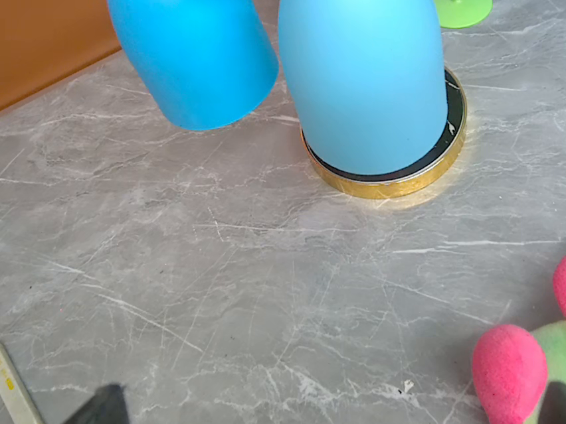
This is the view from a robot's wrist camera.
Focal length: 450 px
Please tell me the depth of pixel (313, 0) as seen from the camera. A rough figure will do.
Close to 7 inches.
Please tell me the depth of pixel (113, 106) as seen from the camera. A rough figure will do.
Close to 22 inches.
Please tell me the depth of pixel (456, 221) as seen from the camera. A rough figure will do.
Close to 14 inches.
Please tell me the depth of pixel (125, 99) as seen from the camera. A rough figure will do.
Close to 22 inches.
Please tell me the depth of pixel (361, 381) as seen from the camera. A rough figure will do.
Close to 13 inches.
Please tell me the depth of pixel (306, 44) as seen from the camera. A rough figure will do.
Close to 7 inches.
